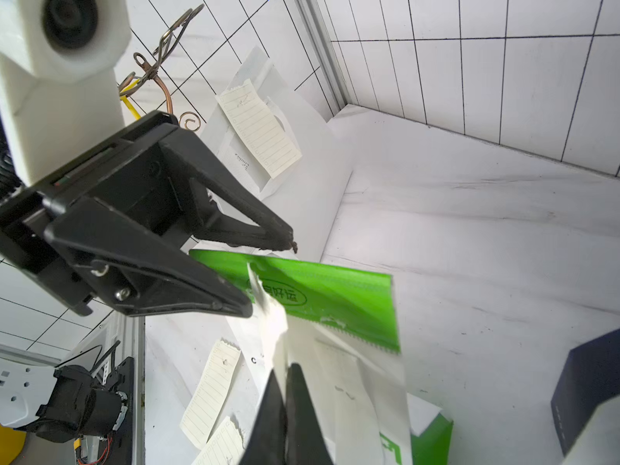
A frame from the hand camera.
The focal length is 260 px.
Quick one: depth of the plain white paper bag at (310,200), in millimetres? Estimated at 418 mm.
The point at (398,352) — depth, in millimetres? I'd estimate 104 mm.
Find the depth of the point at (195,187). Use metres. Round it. It's roughly 0.14 m from the lens.
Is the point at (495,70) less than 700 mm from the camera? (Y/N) Y.
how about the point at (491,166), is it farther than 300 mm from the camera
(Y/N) Y.
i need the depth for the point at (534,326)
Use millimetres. Roughly 278 mm from the viewpoint.
